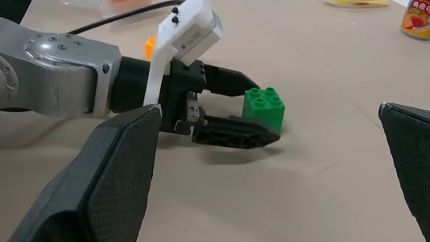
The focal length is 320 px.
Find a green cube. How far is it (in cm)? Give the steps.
Pixel: (265, 108)
Opposite edges: (243, 106), (284, 112)
Size in the image = √((284 - 243)² + (112 - 106)²) = 41 px
Physical size ≈ 3.7 cm
Depth = focal length × physical size / size in the image = 320 × 3.7 / 41 = 28.9 cm
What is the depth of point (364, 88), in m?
0.392
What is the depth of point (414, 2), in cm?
54.8
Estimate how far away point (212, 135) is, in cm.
25.0
